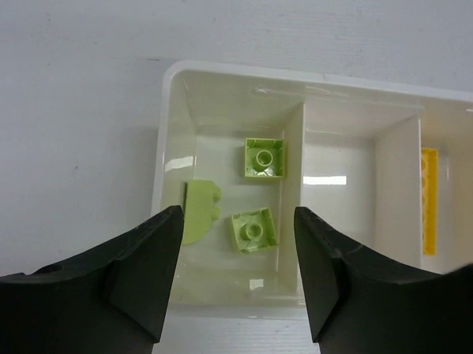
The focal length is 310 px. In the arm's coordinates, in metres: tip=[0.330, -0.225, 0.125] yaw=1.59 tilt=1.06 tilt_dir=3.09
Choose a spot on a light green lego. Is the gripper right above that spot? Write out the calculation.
Light green lego: pixel (202, 191)
Spot straight below the gripper: (232, 221)
Gap right in the image ≈ -0.024 m
Gap up in the image ≈ 0.020 m
Image right, in the arm's axes = (cos(yaw), sin(yaw)) = (cos(1.59), sin(1.59)) = (-0.019, 1.000)
Image up, in the arm's axes = (-sin(yaw), cos(yaw)) = (-1.000, -0.019)
Move = gap right × image right + gap up × image up = -0.024 × (-0.019, 1.000) + 0.020 × (-1.000, -0.019) = (-0.020, -0.024) m
New position = tip + move = (0.330, -0.225) + (-0.020, -0.024) = (0.310, -0.249) m
Distance to move = √((-0.020)² + (-0.024)²) = 0.031 m
Lined up (within 0.02 m)? 0.031 ≥ 0.02, so no
